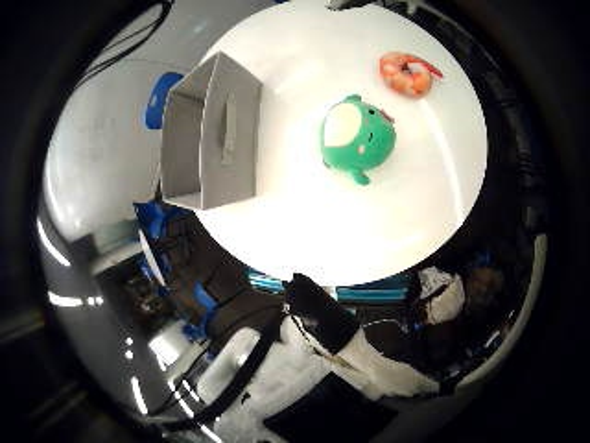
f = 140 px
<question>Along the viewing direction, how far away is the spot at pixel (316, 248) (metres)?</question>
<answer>approx. 0.334 m</answer>
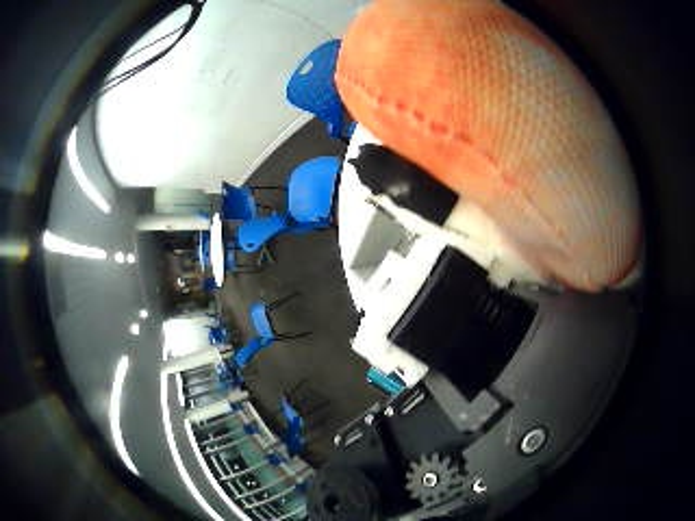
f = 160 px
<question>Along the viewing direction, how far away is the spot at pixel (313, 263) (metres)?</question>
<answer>approx. 1.763 m</answer>
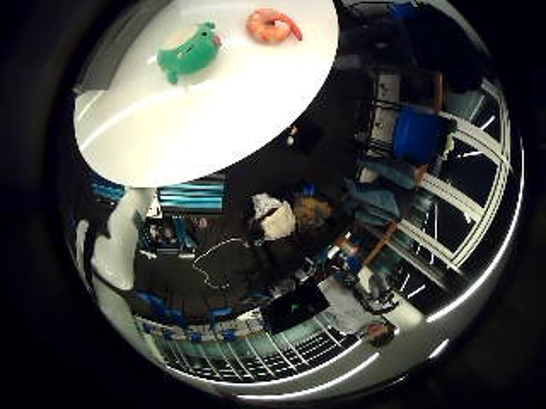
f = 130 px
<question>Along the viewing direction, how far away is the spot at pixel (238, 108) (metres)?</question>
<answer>approx. 0.285 m</answer>
